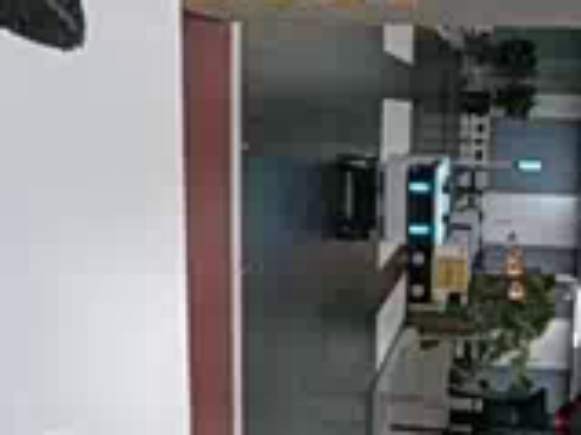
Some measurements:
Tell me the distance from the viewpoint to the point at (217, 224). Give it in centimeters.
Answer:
approximately 300.5 centimeters
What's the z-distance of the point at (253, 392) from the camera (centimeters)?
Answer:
approximately 342.0 centimeters
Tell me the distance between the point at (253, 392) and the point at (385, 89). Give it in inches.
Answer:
approximately 148.7 inches
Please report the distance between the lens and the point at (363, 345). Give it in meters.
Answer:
approximately 5.879 meters
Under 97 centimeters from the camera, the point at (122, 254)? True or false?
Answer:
true
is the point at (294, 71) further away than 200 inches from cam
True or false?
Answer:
false
